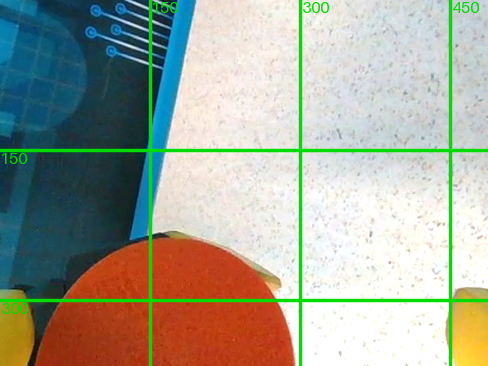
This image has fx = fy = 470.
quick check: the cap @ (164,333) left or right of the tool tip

From what I can see, left.

